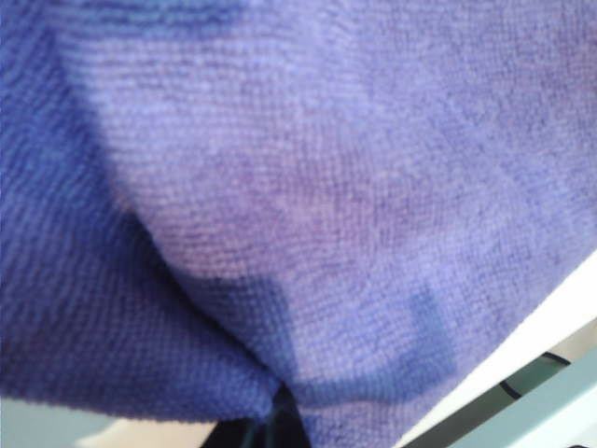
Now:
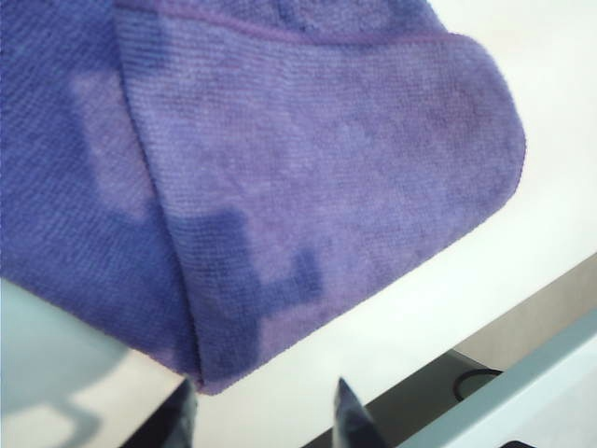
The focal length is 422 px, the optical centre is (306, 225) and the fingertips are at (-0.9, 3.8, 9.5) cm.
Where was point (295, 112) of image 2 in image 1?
[369, 83]
